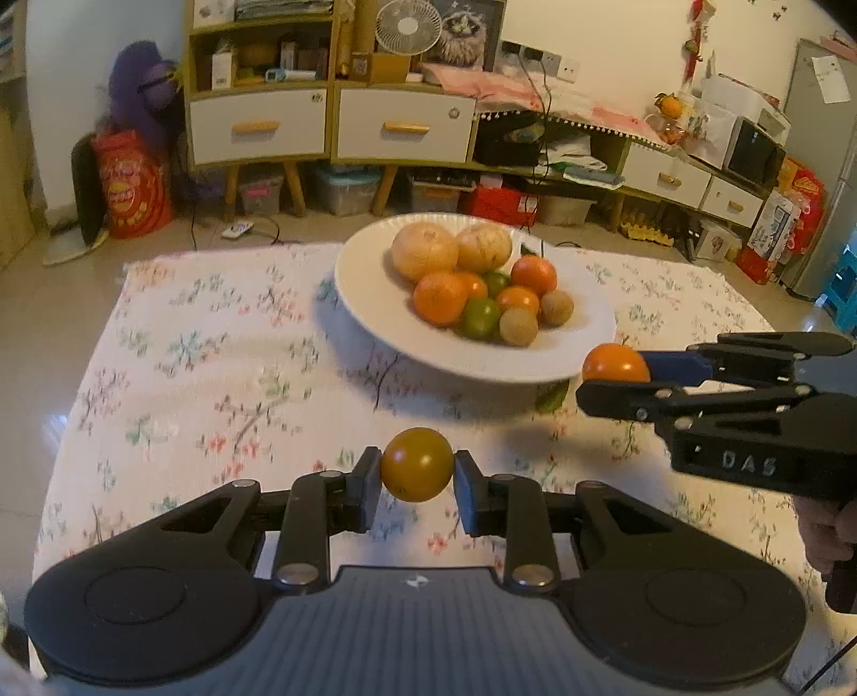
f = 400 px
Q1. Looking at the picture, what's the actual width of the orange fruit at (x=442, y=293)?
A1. 1.5 inches

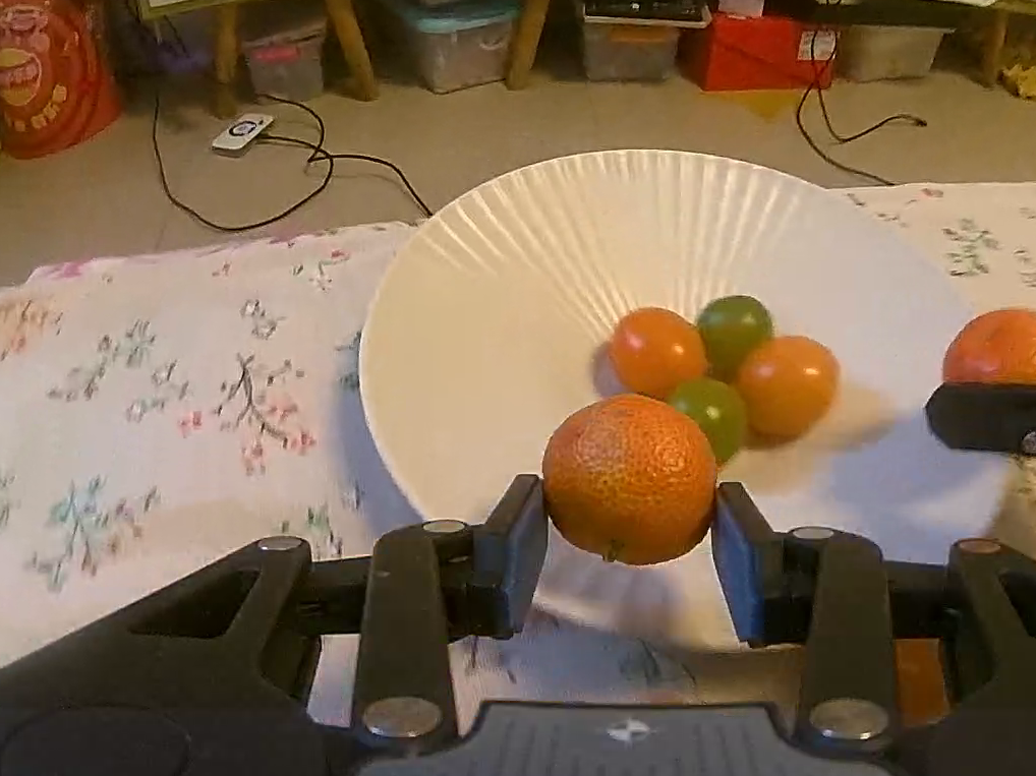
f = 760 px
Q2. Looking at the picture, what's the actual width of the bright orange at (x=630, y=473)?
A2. 1.3 inches

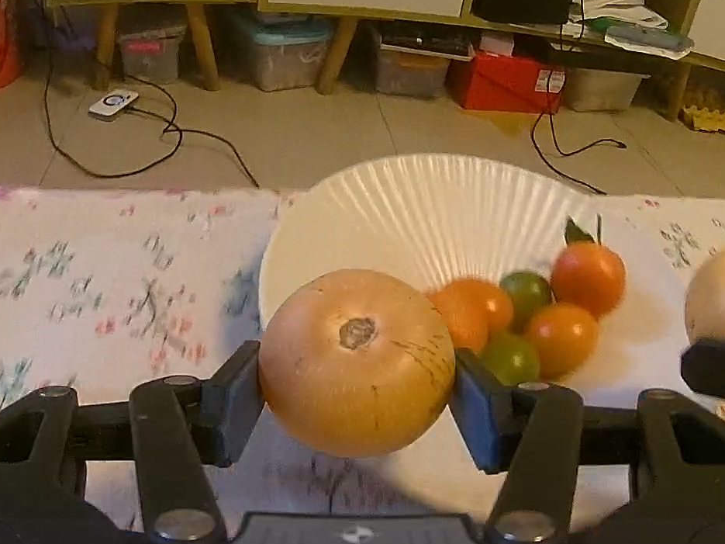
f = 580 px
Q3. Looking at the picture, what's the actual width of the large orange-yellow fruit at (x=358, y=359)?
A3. 1.8 inches

